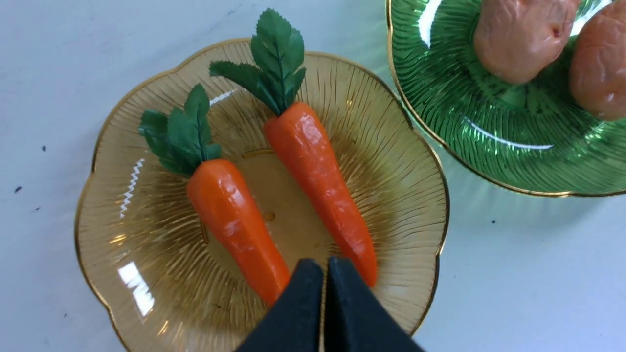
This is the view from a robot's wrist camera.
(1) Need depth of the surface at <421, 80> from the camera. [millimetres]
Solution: 338mm.
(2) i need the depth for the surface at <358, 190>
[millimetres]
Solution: 336mm.
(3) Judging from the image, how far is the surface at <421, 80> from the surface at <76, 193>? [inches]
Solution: 11in.
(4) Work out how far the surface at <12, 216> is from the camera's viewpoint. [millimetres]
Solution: 330mm.
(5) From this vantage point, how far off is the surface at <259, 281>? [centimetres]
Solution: 30cm.
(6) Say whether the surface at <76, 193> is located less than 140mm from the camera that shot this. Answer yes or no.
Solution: No.
